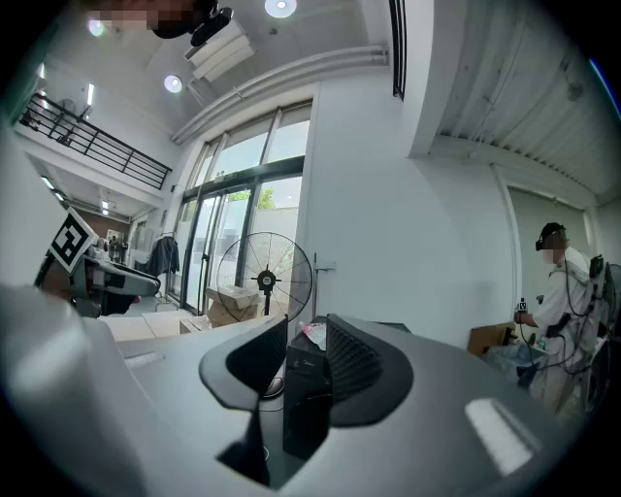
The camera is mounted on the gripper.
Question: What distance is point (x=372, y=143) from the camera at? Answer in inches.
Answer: Maybe 55 in.

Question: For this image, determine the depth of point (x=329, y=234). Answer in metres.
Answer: It's about 1.38 m away.

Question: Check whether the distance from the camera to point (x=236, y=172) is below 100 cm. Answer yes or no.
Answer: no

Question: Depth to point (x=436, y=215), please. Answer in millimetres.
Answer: Around 1078 mm.

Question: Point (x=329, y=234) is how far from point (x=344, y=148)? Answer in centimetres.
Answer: Somewhere around 104 cm.

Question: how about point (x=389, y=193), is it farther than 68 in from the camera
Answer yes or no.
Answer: no

